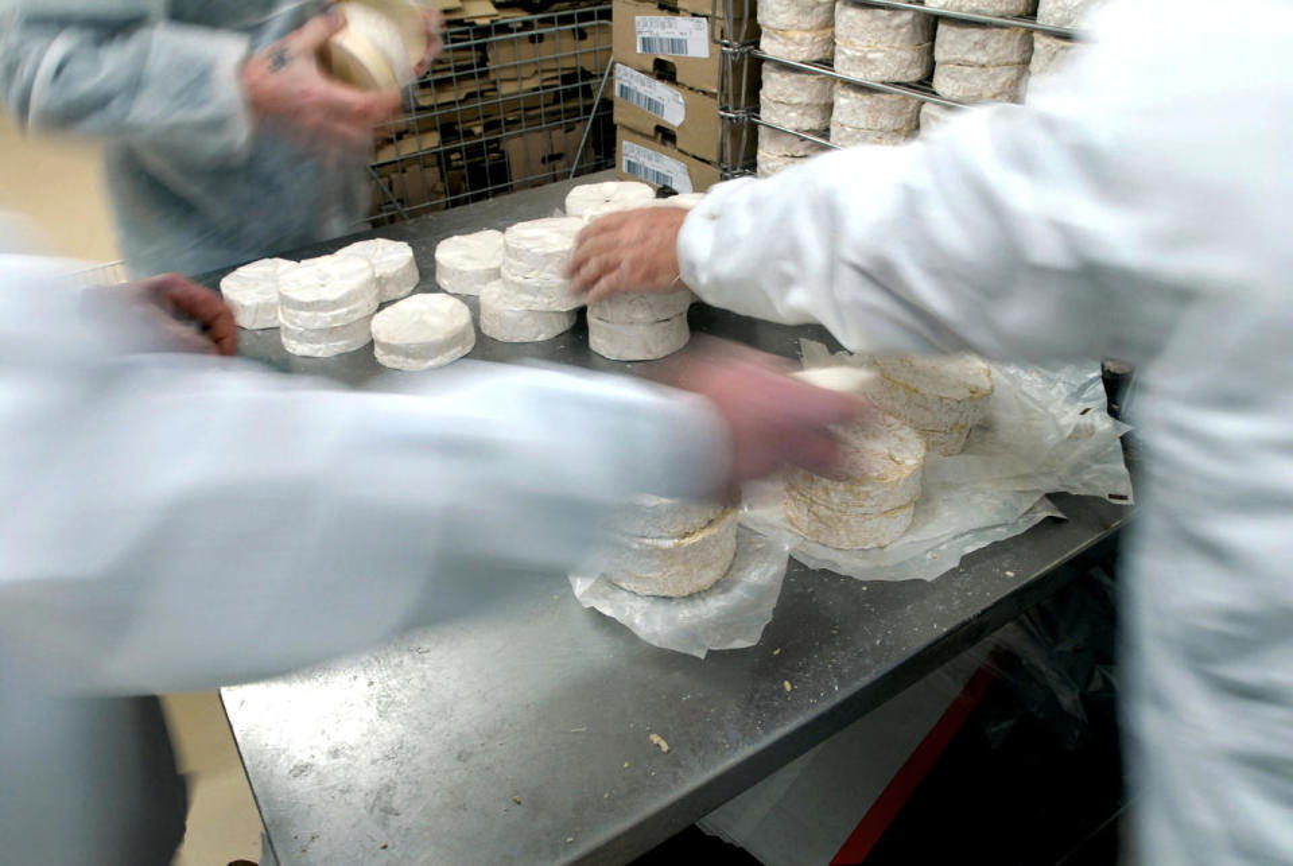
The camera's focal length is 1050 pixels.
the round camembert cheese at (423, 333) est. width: 0.11 meters
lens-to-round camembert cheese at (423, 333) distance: 1.11 meters
